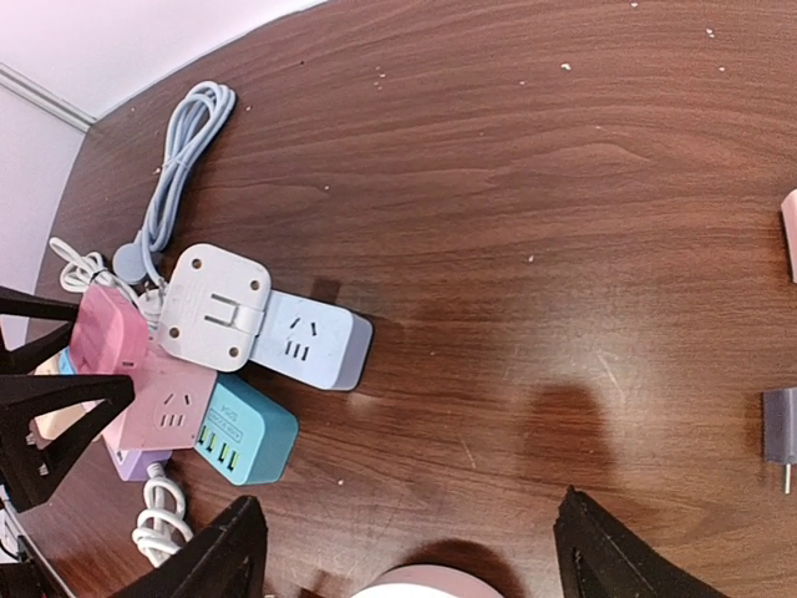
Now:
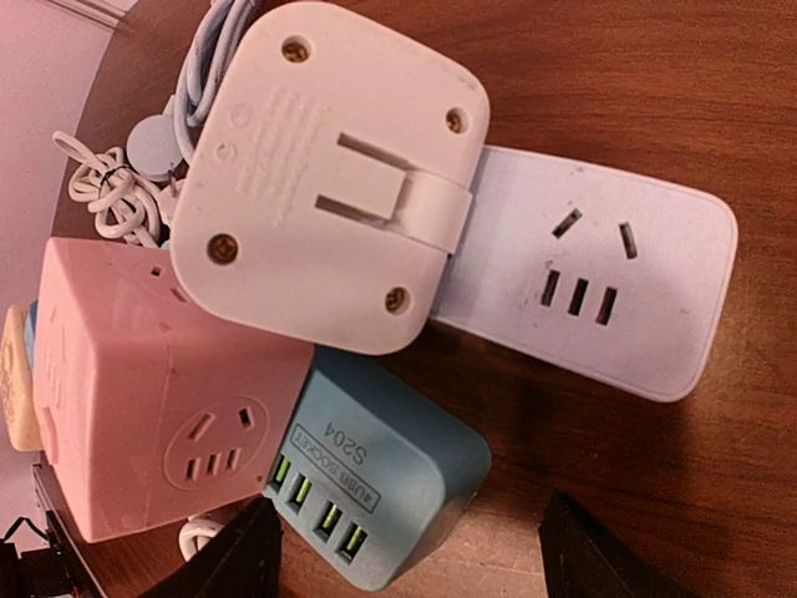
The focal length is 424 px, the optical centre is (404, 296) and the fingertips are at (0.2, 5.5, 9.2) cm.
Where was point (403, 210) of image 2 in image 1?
[235, 319]
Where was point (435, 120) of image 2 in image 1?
[246, 286]
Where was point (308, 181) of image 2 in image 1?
[201, 310]
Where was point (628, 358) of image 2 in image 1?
[311, 373]
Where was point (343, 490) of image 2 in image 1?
[228, 435]
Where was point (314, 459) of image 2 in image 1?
[217, 423]
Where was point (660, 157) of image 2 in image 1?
[357, 287]
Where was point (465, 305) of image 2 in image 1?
[262, 355]
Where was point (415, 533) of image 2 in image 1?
[255, 447]
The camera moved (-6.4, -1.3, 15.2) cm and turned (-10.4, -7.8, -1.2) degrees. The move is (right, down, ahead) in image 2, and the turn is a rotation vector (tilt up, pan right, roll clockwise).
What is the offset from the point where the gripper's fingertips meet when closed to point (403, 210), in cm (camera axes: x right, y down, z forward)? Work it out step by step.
In image 1: (235, 319)
Lens distortion: too large to triangulate
Depth ≈ 8.4 cm
Right of the camera = (x - centre x) · depth / focal length = (403 - 404) · 8.4 / 424 = 0.0 cm
Down from the camera = (y - centre y) · depth / focal length = (210 - 296) · 8.4 / 424 = -1.7 cm
Offset = (right, down, depth) - fingertips = (0.0, -1.7, 8.4) - (0.2, 5.5, 9.2) = (-0.2, -7.2, -0.8) cm
Between the fingers? no
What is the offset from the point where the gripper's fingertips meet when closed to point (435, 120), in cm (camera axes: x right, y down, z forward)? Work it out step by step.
In image 1: (246, 286)
Lens distortion: too large to triangulate
Depth ≈ 8.1 cm
Right of the camera ≈ 0.6 cm
Down from the camera ≈ -3.6 cm
Offset = (right, down, depth) - fingertips = (0.6, -3.6, 8.1) - (0.2, 5.5, 9.2) = (0.4, -9.1, -1.1) cm
Between the fingers? no
